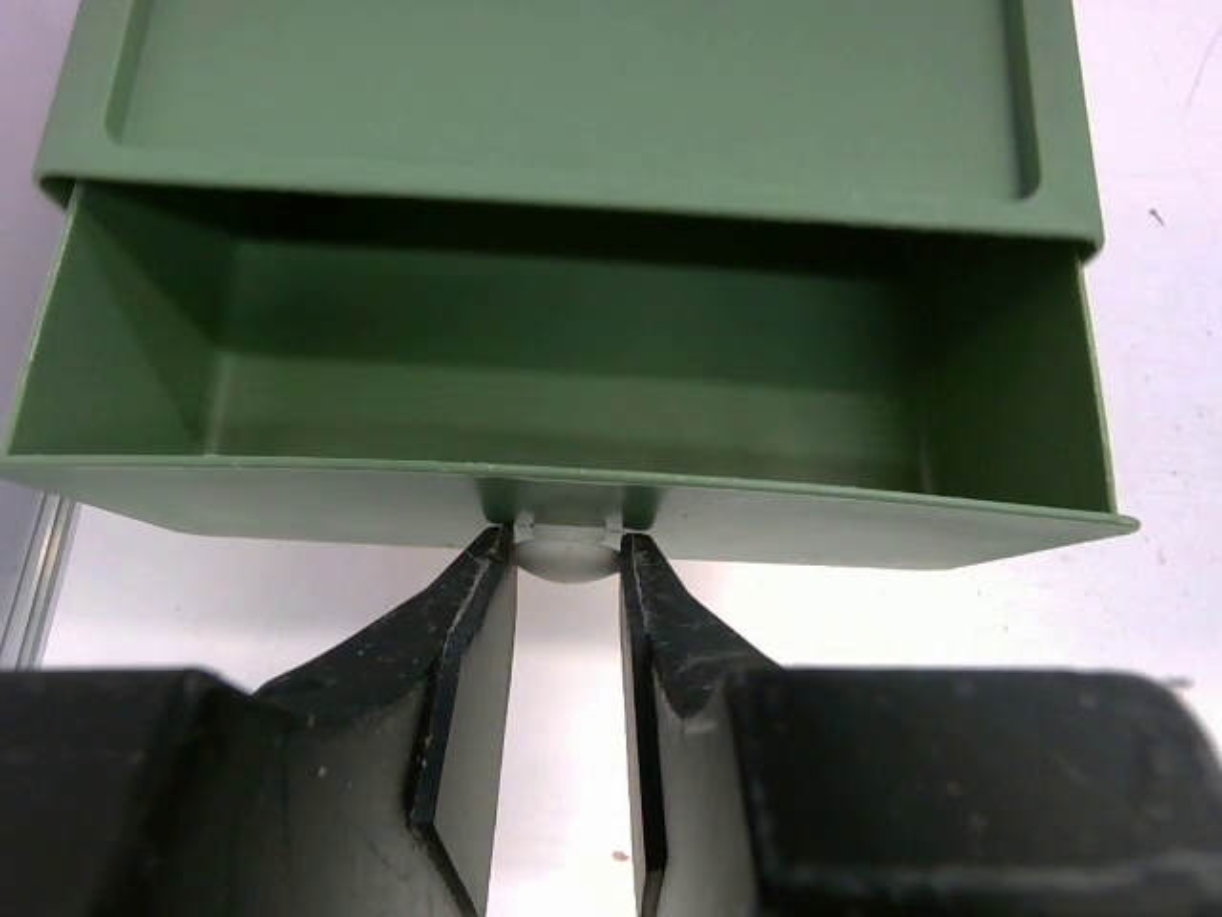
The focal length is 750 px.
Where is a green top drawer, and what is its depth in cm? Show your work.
Position in the image: (863, 113)
Opposite edges: (64, 75), (1084, 125)
Apparent size = √((1084 - 64)² + (125 - 75)²) = 1021 px
True size ≈ 17.7 cm
Distance from the camera = focal length × true size / apparent size = 750 × 17.7 / 1021 = 13.0 cm
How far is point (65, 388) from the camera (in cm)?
13.3
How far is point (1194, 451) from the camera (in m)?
0.35
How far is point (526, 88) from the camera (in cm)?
13.1
